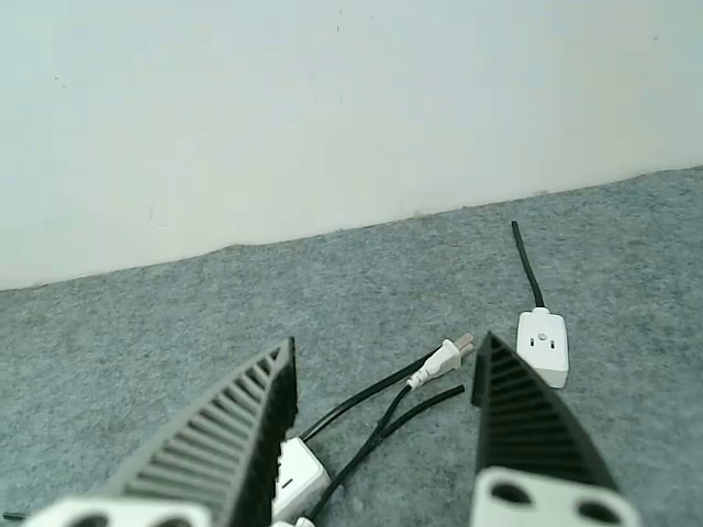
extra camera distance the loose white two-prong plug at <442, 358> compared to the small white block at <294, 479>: 56 mm.
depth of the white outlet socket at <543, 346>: 312 mm.
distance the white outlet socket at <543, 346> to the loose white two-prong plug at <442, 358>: 63 mm.
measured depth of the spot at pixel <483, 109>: 435 mm.
